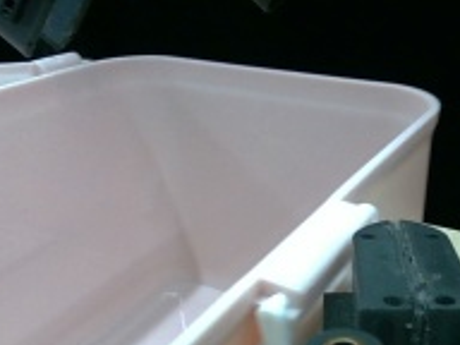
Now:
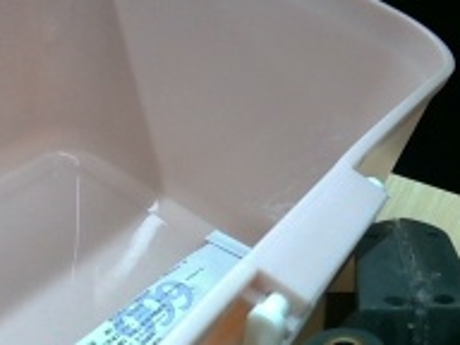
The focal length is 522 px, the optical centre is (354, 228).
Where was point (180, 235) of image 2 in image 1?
hidden
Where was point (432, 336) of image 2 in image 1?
on the gripper
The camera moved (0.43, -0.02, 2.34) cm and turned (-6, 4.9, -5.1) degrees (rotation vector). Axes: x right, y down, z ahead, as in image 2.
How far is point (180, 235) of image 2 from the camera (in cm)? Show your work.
Same point in image 1: hidden, so can't triangulate
Depth by eye: about 24.4 cm
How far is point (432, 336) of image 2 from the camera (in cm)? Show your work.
Same point in image 1: it moves with the camera, so can't triangulate
Depth by eye: about 7.9 cm
